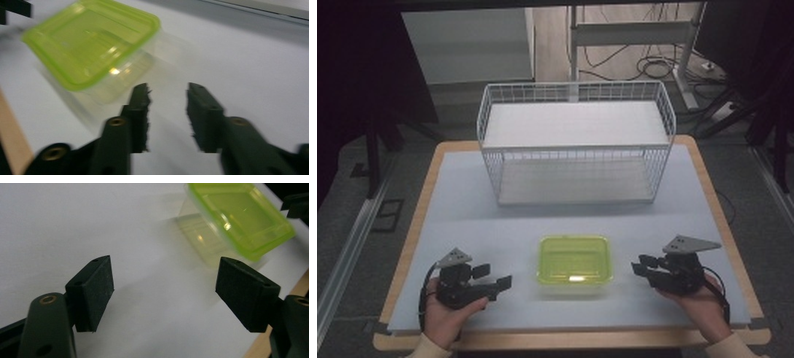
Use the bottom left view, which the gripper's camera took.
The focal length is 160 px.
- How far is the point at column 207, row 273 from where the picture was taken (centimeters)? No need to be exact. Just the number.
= 18
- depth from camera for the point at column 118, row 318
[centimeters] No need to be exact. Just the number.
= 12
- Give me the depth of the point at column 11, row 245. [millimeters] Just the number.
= 113
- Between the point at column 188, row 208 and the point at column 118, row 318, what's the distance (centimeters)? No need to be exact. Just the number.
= 19
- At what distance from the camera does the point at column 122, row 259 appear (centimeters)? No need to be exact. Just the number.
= 14
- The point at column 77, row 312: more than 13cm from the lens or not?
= no
